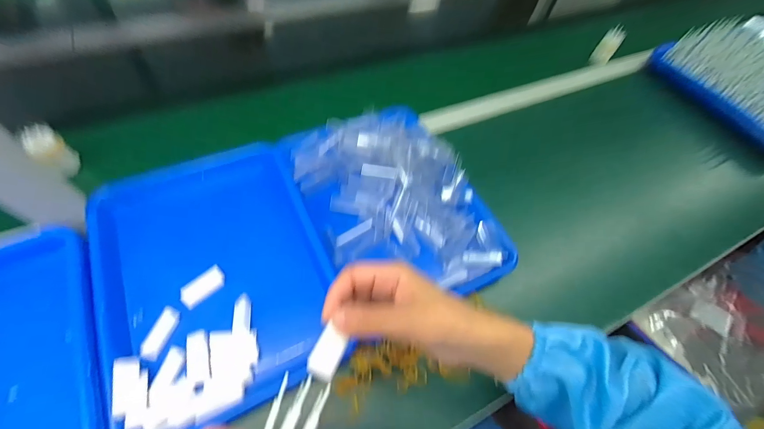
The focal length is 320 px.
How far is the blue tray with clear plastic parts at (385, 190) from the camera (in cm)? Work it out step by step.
Opposite edges: (369, 112), (463, 294)
Physical size ~ 29.5 cm
Apparent size = sqrt((463 - 369)**2 + (294 - 112)**2) = 205 px
Distance = focal length * physical size / apparent size = 320 * 29.5 / 205 = 46.0 cm
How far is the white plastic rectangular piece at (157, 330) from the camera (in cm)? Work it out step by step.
Opposite edges: (175, 308), (143, 359)
Physical size ~ 6.6 cm
Apparent size = sqrt((175 - 143)**2 + (359 - 308)**2) = 60 px
Distance = focal length * physical size / apparent size = 320 * 6.6 / 60 = 35.2 cm
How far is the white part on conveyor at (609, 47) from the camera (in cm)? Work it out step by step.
Opposite edges: (621, 26), (592, 65)
Physical size ~ 11.5 cm
Apparent size = sqrt((621 - 592)**2 + (65 - 26)**2) = 49 px
Distance = focal length * physical size / apparent size = 320 * 11.5 / 49 = 75.1 cm
